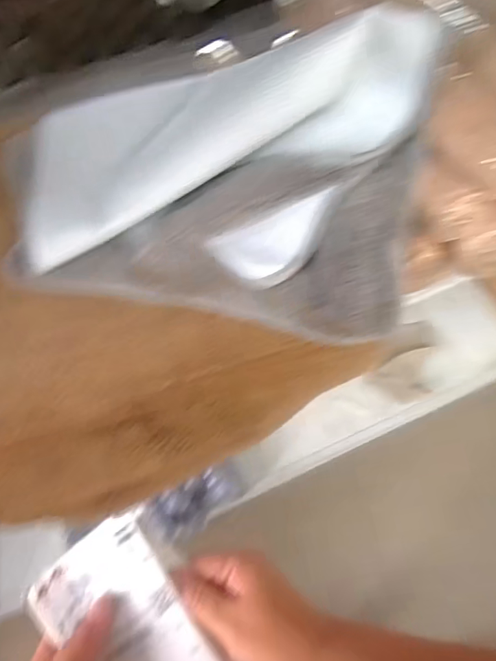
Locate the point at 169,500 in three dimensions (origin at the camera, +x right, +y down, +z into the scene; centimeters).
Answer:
(-19.4, 42.6, 116.4)

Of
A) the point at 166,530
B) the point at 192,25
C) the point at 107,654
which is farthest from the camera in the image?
the point at 192,25

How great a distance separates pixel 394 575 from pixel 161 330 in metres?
0.880

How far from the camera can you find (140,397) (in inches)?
23.04

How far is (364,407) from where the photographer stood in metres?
1.373

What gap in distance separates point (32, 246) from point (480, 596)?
1127 millimetres

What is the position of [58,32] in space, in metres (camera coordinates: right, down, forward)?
(-0.459, -0.722, 1.161)

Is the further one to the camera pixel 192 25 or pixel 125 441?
pixel 192 25

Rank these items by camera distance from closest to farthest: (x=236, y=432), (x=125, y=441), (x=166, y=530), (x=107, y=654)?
(x=107, y=654) < (x=125, y=441) < (x=236, y=432) < (x=166, y=530)

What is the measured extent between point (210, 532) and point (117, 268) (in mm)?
837

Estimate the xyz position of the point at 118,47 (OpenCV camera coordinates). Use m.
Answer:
(-0.343, -0.752, 1.271)

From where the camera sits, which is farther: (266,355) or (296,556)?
(296,556)

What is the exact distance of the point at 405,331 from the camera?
154.5 centimetres

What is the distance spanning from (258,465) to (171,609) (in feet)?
3.290

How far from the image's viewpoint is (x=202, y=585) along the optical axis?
0.327 metres

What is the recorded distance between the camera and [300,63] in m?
0.590

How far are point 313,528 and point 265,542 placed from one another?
0.424ft

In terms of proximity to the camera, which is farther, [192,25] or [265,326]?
[192,25]

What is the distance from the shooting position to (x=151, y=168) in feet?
2.199

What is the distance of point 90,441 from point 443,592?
2.943ft

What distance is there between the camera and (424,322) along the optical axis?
152.5 cm

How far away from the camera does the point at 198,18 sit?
1307 mm

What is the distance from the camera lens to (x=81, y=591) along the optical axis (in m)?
0.336
